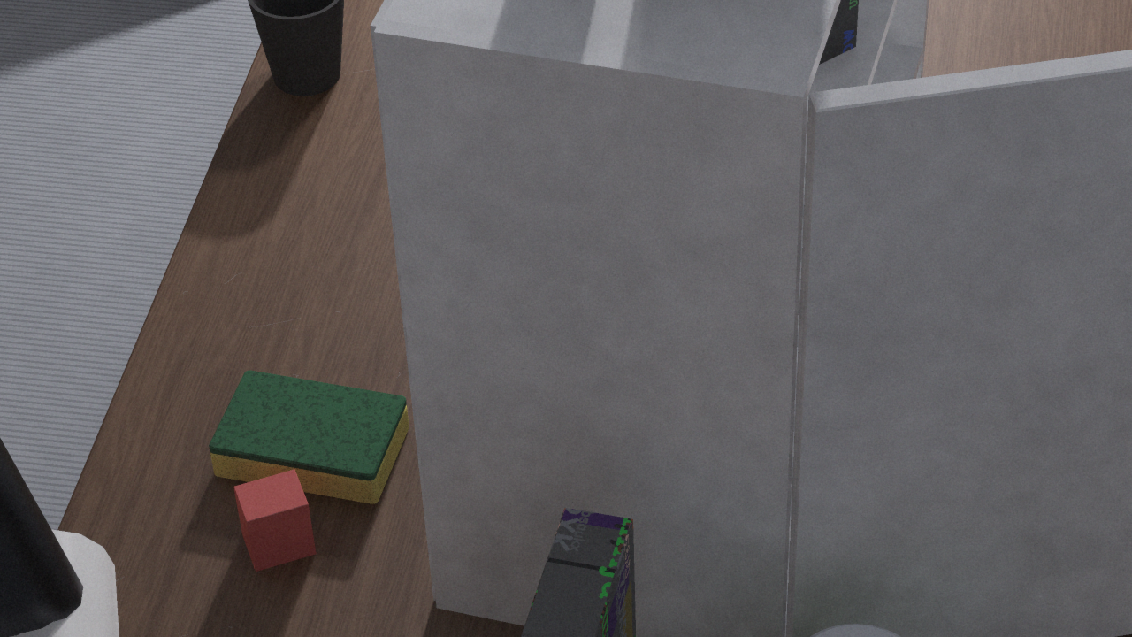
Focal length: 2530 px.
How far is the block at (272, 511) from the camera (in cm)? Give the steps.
Real size: about 5.3 cm
Endpoints: (263, 478), (287, 562)
Apparent size = sqrt((287 - 263)^2 + (562 - 478)^2) = 87 px
Distance from the camera = focal length * real size / apparent size = 2530 * 5.3 / 87 = 154.1 cm
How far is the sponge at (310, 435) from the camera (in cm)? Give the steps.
Real size: about 11.1 cm
Endpoints: (221, 420), (398, 451)
Apparent size = sqrt((398 - 221)^2 + (451 - 420)^2) = 180 px
Distance from the camera = focal length * real size / apparent size = 2530 * 11.1 / 180 = 156.0 cm
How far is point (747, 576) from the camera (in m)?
1.374
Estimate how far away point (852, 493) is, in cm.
131.3
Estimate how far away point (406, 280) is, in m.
1.290
